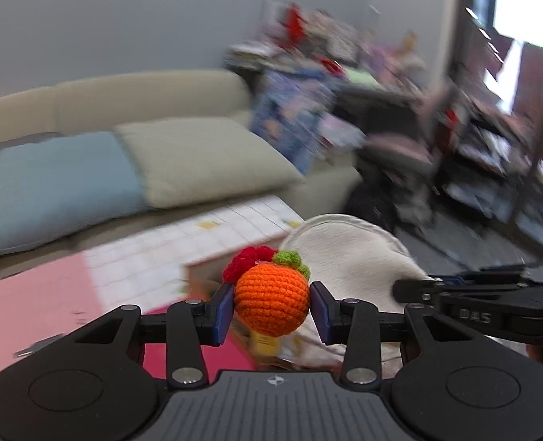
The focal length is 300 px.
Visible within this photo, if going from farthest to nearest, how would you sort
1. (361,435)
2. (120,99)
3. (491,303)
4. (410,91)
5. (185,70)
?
(410,91) > (185,70) > (120,99) > (491,303) > (361,435)

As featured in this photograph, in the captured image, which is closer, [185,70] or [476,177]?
[185,70]

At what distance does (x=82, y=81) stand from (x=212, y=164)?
0.85 meters

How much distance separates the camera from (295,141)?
946mm

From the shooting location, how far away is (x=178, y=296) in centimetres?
45.9

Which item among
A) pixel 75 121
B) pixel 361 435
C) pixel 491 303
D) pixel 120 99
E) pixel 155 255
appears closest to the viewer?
pixel 361 435

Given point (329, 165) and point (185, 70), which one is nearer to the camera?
point (329, 165)

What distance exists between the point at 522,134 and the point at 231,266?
6.086 feet

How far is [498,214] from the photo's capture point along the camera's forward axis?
1614 mm

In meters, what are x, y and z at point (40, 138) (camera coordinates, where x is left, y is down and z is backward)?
(0.854, -0.302, -0.814)

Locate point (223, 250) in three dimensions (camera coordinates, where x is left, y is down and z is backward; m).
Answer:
(0.096, 0.058, -0.578)

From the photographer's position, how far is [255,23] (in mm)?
1447

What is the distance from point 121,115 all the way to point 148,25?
498mm

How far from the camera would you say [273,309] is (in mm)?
132

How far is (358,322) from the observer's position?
0.09 m

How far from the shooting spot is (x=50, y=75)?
0.92m

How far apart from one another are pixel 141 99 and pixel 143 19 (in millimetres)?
438

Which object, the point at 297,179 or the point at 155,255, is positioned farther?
the point at 297,179

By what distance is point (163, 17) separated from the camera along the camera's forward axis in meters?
1.13

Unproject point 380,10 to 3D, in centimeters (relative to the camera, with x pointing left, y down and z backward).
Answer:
(-84.4, -165.2, -177.3)

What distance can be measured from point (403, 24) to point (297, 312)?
237.2 cm

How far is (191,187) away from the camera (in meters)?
0.66

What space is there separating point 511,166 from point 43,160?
86.98 inches
